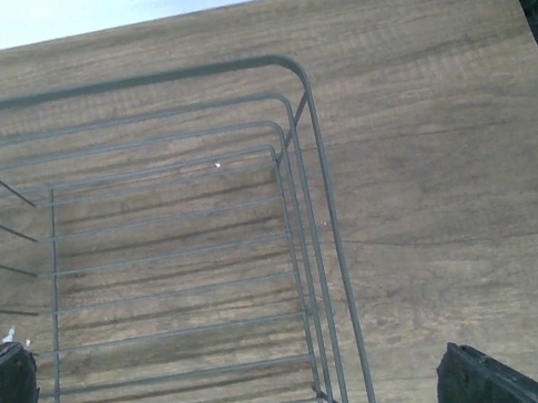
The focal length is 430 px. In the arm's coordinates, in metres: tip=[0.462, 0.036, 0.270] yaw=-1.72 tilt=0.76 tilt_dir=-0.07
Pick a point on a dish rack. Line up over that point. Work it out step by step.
Dish rack: at (136, 226)
Where the gripper would land: (260, 360)
Gap right in the picture ~ -0.103 m
Gap up in the picture ~ 0.109 m
Picture right, in the arm's axes = (cos(yaw), sin(yaw)) = (cos(-1.72), sin(-1.72)) = (-0.149, -0.989)
Picture up, in the arm's axes = (-sin(yaw), cos(yaw)) = (0.989, -0.149)
Move = gap right * picture right + gap up * picture up = -0.103 * (-0.149, -0.989) + 0.109 * (0.989, -0.149) = (0.123, 0.086) m
Target = tip + move = (0.462, 0.036) + (0.123, 0.086) = (0.585, 0.122) m
Distance to move = sqrt(0.123**2 + 0.086**2) = 0.150 m
Already lined up (within 0.02 m)? 0.150 >= 0.02, so no
